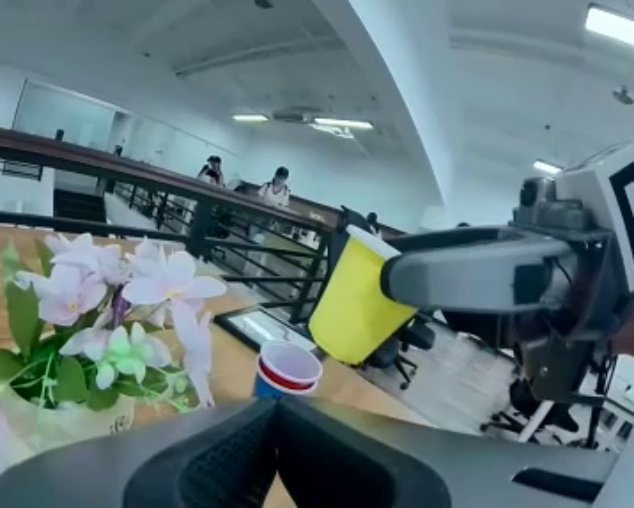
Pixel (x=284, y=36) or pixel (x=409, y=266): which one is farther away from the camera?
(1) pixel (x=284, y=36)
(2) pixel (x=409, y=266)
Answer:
(1) pixel (x=284, y=36)
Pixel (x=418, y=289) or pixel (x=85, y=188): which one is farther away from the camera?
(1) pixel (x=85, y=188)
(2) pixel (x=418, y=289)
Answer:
(1) pixel (x=85, y=188)
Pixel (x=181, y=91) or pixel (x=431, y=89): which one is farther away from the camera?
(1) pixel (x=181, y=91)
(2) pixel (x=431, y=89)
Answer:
(1) pixel (x=181, y=91)
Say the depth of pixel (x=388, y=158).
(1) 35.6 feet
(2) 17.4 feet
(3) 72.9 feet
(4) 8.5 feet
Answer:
(2) 17.4 feet
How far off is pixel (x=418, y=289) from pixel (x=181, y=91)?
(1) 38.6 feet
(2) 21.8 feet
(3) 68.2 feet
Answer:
(2) 21.8 feet
